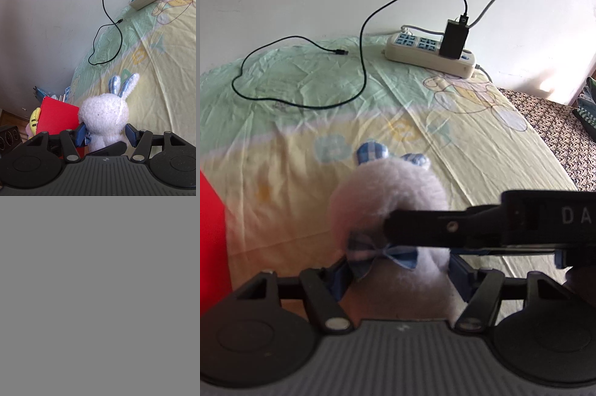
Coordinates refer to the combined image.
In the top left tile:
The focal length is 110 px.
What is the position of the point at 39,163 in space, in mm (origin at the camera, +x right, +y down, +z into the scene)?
(-33, 35, 48)

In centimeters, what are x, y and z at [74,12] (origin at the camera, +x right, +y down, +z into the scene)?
(-11.3, -38.5, 39.2)

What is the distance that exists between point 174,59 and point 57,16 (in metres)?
0.54

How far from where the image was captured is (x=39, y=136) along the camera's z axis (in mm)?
80

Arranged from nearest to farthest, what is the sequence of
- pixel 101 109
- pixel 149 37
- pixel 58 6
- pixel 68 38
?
pixel 101 109 < pixel 149 37 < pixel 58 6 < pixel 68 38

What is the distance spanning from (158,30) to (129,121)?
172 mm

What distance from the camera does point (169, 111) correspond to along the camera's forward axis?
11.1cm

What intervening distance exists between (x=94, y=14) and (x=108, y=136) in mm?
500

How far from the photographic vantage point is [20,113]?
200.2 centimetres

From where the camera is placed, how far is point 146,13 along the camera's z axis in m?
0.20

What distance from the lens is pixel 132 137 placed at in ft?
0.33

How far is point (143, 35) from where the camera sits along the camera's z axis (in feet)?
0.65

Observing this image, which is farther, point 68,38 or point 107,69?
point 68,38

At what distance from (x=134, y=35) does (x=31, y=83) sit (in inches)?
40.19

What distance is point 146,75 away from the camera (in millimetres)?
163

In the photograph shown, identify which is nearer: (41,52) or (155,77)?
(155,77)

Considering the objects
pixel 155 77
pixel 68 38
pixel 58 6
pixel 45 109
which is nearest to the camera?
pixel 155 77

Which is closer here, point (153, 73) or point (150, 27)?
point (153, 73)

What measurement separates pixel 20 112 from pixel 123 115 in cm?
237.7

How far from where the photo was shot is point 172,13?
12.9cm

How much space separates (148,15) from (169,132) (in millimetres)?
267

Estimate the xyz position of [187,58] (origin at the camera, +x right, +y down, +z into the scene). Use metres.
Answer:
(0.111, -0.050, 0.100)

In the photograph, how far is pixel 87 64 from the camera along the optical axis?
510 mm
